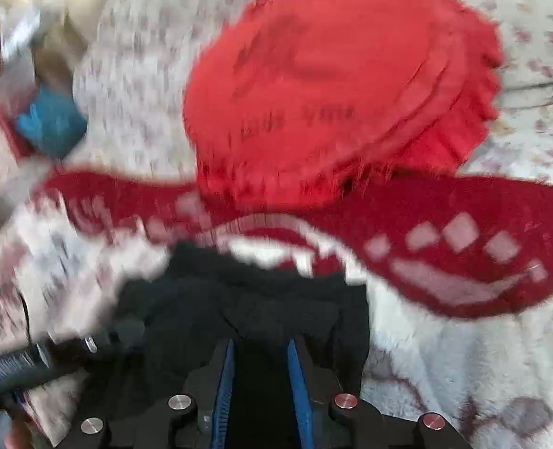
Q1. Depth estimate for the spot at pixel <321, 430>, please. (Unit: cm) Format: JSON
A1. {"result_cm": 6.3}

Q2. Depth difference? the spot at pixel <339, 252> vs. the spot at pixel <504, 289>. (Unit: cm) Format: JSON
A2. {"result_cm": 7.0}

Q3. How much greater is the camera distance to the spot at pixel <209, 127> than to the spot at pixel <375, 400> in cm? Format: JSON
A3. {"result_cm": 21.6}

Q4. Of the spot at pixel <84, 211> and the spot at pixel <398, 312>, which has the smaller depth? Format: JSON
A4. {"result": "spot at pixel <398, 312>"}

